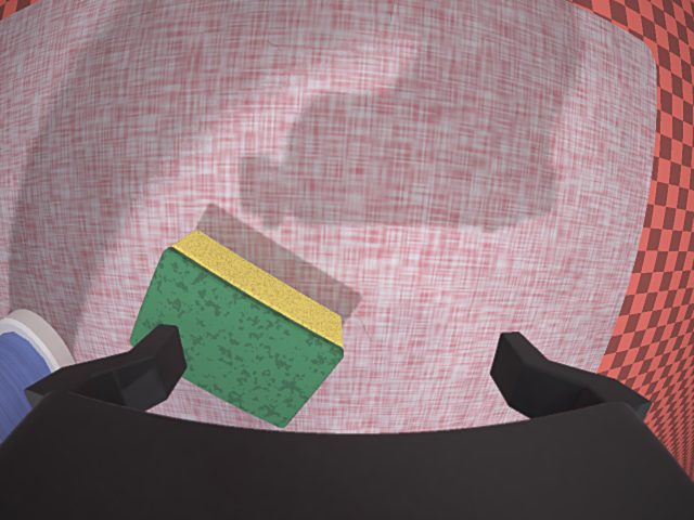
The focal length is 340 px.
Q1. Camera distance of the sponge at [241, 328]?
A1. The depth is 14.6cm.

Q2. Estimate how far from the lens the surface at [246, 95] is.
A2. Its depth is about 15.1cm.

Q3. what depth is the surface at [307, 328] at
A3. Somewhere near 15.3cm.

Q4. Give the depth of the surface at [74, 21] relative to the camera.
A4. It's roughly 12.3cm from the lens.

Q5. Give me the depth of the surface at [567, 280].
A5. Its depth is about 19.2cm.

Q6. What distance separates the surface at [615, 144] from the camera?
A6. I'd say 16.4cm.

